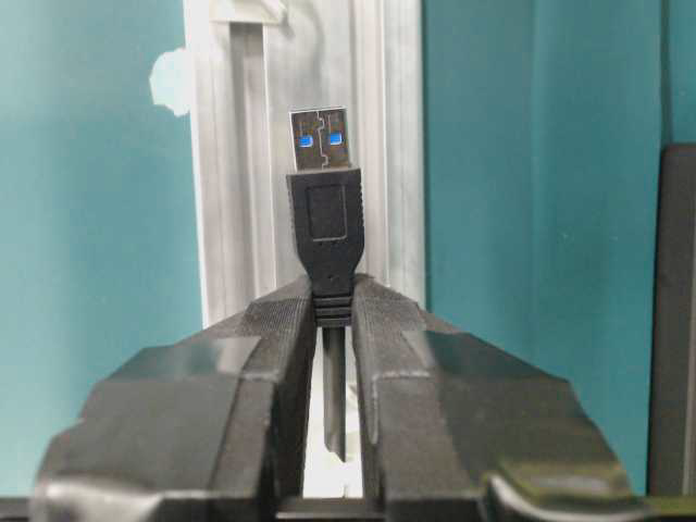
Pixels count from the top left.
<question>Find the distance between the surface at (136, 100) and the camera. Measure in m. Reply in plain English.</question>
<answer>The surface at (136, 100) lies at roughly 0.198 m from the camera.</answer>
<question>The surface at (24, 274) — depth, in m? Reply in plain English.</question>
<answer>The range from the camera to the surface at (24, 274) is 0.199 m.</answer>
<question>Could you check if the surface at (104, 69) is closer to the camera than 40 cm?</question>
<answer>yes</answer>
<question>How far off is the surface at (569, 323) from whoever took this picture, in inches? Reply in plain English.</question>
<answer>The camera is separated from the surface at (569, 323) by 9.1 in.</answer>
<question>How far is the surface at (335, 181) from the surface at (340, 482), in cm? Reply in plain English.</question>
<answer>The distance separating the surface at (335, 181) and the surface at (340, 482) is roughly 9.2 cm.</answer>
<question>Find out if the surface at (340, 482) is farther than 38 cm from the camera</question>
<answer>no</answer>
